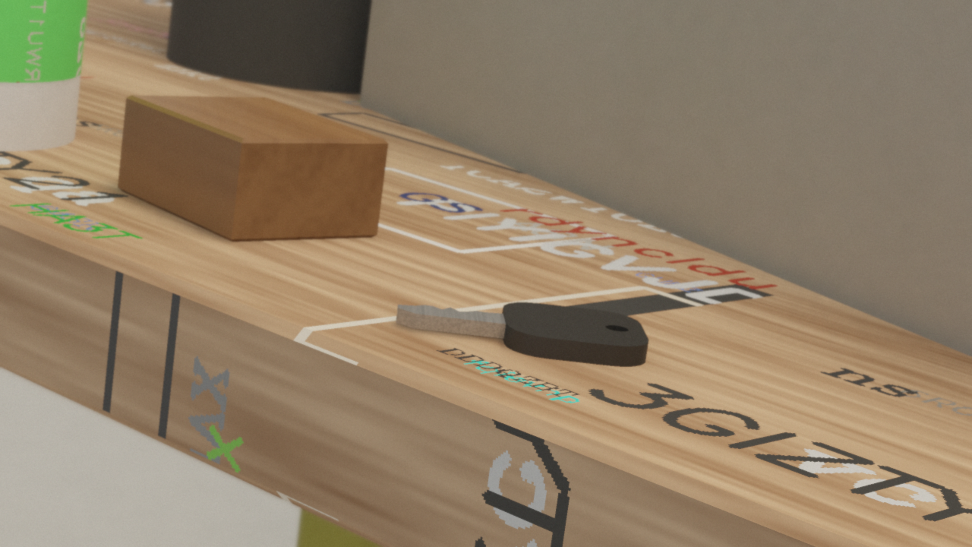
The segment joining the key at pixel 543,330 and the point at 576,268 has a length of 3 inches.
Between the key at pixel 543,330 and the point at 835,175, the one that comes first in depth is the key at pixel 543,330.
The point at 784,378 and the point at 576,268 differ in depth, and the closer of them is the point at 784,378.
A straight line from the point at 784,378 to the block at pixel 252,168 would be 4 inches long.
